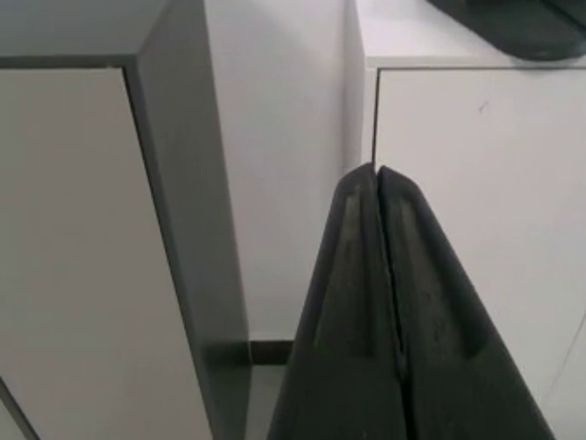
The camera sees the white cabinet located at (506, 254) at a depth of 0.51 m.
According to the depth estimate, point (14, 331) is 0.59 m from the camera.
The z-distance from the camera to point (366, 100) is 0.41 m.
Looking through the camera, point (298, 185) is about 0.79 m away.
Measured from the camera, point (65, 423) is 0.71 m away.
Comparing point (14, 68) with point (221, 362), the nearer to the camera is point (14, 68).
